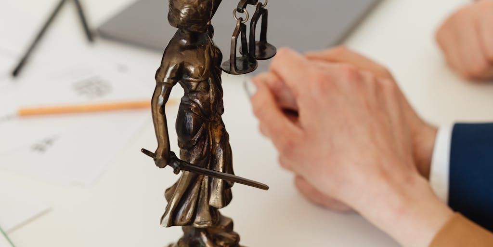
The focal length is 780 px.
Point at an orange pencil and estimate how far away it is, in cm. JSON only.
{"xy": [86, 108], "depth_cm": 74.0}
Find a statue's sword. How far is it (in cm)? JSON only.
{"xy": [205, 171], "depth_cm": 48.8}
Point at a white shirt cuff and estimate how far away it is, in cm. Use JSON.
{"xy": [442, 163], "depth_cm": 64.9}
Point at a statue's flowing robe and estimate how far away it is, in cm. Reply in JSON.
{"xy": [197, 132], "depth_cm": 48.7}
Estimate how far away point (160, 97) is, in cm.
46.3
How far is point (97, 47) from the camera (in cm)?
83.8
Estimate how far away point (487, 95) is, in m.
0.784
